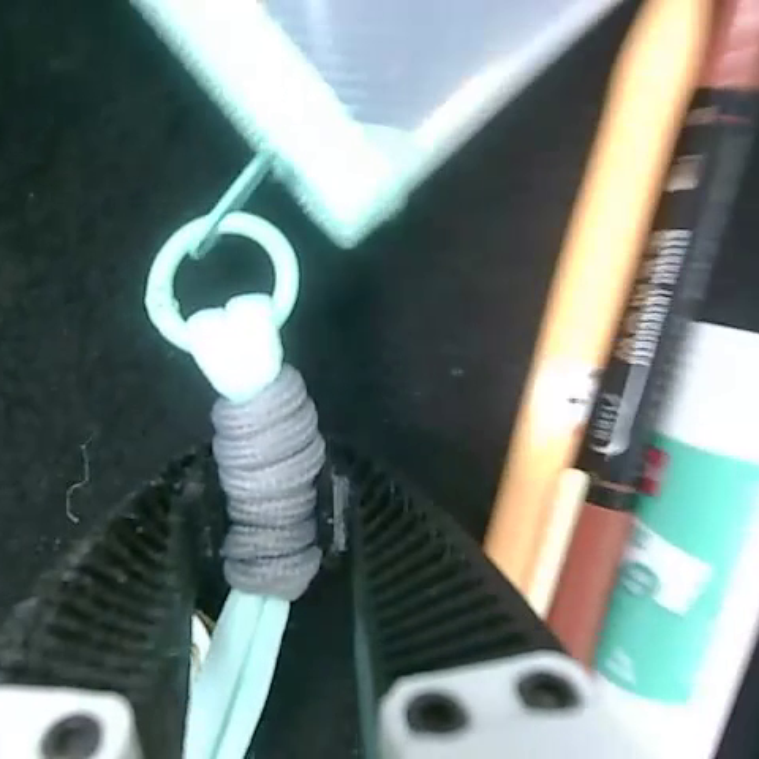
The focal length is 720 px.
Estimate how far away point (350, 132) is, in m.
0.12
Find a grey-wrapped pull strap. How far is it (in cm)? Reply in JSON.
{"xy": [271, 459], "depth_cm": 12.0}
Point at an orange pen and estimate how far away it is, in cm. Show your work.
Pixel: (601, 317)
Edge pixels: (551, 287), (624, 307)
Size in the image = sqrt((624 - 551)**2 + (307 - 287)**2) = 76 px
Actual size ~ 1.3 cm
Depth = focal length * actual size / size in the image = 720 * 1.3 / 76 = 12.3 cm
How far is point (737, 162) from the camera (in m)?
0.12
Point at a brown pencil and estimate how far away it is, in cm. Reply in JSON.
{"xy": [694, 223], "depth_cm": 12.6}
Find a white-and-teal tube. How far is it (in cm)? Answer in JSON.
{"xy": [688, 522], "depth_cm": 12.7}
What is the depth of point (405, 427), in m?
0.14
